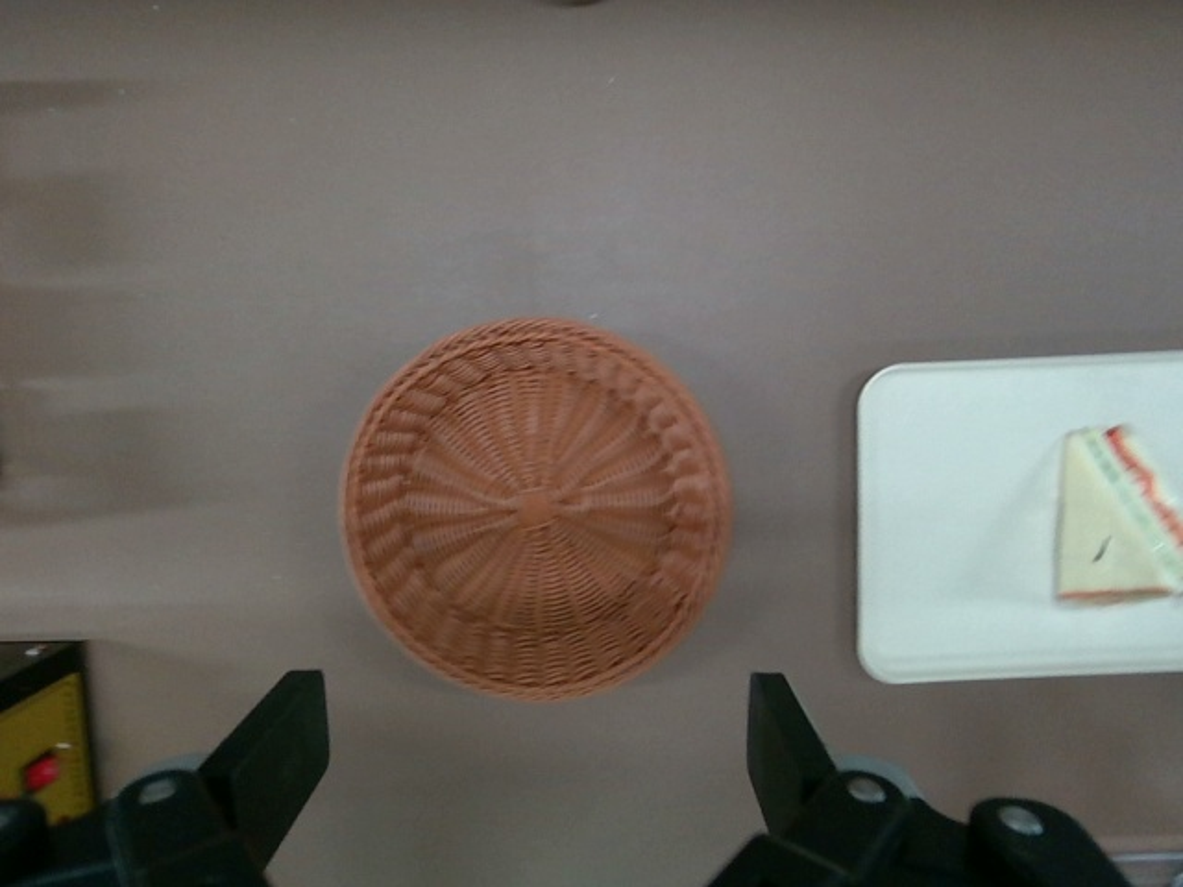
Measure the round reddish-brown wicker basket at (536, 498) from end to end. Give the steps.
Actual size ~ 28.8 cm
Endpoints: (344, 510), (729, 510)
Apparent size = 729 - 344 = 385 px
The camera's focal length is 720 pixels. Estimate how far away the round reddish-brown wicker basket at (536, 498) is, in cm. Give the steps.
Distance from the camera = focal length * actual size / apparent size = 720 * 28.8 / 385 = 53.9 cm
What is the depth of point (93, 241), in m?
0.574
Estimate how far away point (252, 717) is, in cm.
12.6
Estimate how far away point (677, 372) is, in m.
0.580
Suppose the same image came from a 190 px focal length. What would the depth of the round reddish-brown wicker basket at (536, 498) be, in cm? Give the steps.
Distance from the camera = focal length * actual size / apparent size = 190 * 28.8 / 385 = 14.2 cm
